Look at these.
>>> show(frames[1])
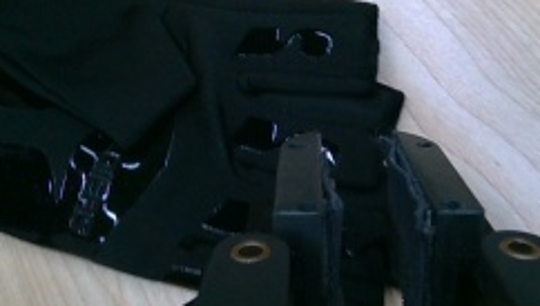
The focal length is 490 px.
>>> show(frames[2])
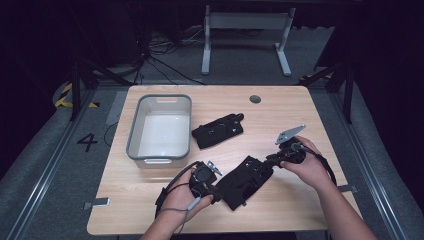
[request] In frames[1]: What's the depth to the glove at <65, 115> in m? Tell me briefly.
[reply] 0.160 m, roughly.
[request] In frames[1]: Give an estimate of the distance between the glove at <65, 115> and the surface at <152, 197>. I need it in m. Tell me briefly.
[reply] approx 0.041 m
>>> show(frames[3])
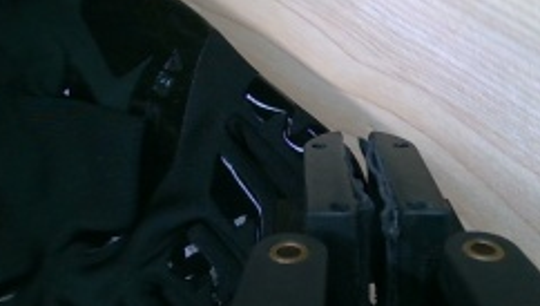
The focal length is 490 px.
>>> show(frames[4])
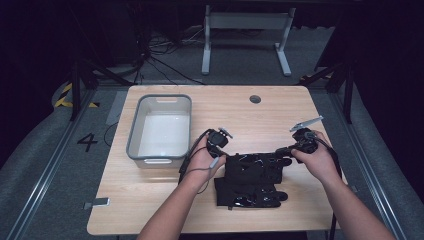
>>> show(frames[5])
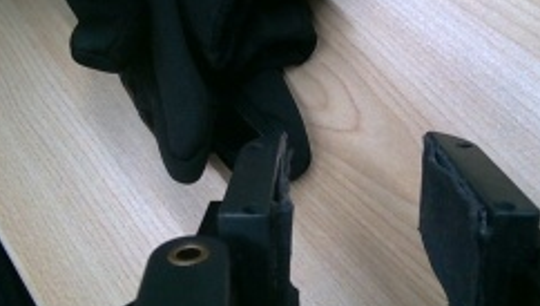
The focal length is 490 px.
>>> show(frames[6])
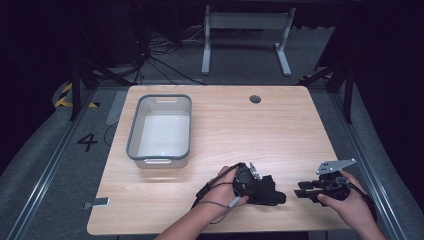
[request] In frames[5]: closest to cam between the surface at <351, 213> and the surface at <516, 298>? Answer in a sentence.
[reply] The surface at <516, 298> is nearer.
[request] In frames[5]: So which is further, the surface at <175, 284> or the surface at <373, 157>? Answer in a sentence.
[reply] The more distant is the surface at <373, 157>.
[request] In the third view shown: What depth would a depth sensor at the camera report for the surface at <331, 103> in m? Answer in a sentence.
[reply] I'd say 0.176 m.
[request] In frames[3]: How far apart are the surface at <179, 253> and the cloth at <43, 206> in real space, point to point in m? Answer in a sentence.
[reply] They're about 0.059 m apart.
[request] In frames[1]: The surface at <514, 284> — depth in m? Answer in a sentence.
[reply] The camera is 0.060 m from the surface at <514, 284>.
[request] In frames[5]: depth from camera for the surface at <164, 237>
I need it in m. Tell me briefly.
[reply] 0.164 m or so.
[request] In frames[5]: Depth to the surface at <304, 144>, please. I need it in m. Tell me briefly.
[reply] Roughly 0.156 m from the viewpoint.
